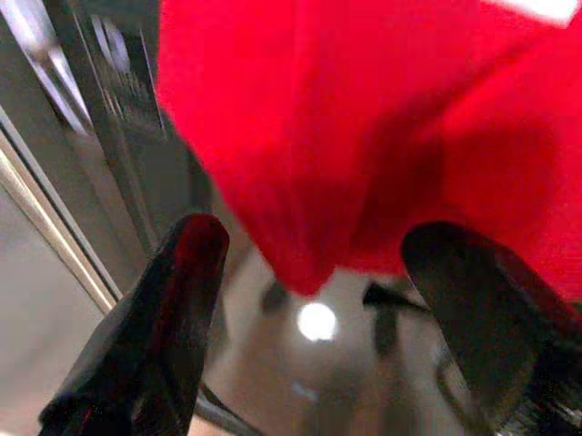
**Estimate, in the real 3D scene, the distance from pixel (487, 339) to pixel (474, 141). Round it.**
5 cm.

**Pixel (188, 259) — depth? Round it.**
7 cm.

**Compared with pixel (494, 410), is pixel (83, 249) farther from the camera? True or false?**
True.

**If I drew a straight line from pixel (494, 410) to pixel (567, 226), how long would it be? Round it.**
6 cm.

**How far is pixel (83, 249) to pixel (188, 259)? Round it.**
32 cm.

